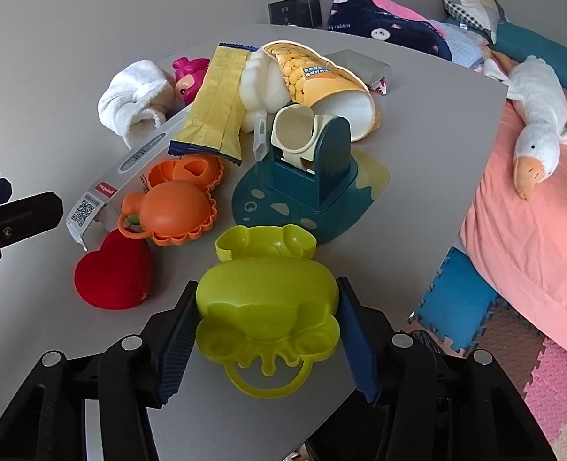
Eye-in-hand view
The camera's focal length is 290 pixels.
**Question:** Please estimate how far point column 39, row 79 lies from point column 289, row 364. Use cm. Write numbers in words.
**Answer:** Forty-seven centimetres.

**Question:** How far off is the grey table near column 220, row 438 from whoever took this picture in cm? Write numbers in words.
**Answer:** Nine centimetres.

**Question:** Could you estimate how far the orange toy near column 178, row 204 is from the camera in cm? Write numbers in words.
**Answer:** Fourteen centimetres.

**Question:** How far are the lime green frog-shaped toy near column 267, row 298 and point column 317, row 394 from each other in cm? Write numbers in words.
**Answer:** Five centimetres.

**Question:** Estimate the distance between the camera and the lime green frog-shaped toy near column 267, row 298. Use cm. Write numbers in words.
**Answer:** Nine centimetres.

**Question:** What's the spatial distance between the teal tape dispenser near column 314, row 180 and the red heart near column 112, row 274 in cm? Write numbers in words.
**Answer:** Eleven centimetres.

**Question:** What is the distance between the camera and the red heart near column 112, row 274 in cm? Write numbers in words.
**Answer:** Twelve centimetres.

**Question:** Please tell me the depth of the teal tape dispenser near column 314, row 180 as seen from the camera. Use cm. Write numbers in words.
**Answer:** Fifteen centimetres.

